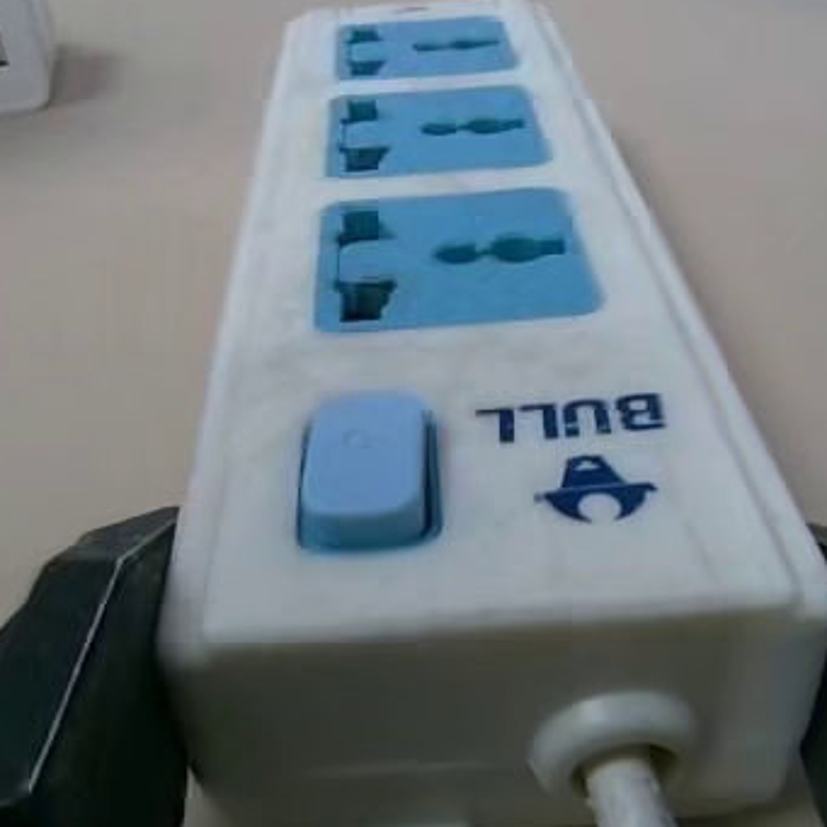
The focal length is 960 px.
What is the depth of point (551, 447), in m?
0.088
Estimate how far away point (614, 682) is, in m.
0.077
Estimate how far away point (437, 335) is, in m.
0.103
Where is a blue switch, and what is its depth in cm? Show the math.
Location: (362, 476)
Edges: (301, 471), (435, 471)
Size in the image = 435 − 301 = 134 px
Physical size ≈ 1.2 cm
Distance from the camera = focal length × physical size ÷ size in the image = 960 × 1.2 ÷ 134 = 8.6 cm
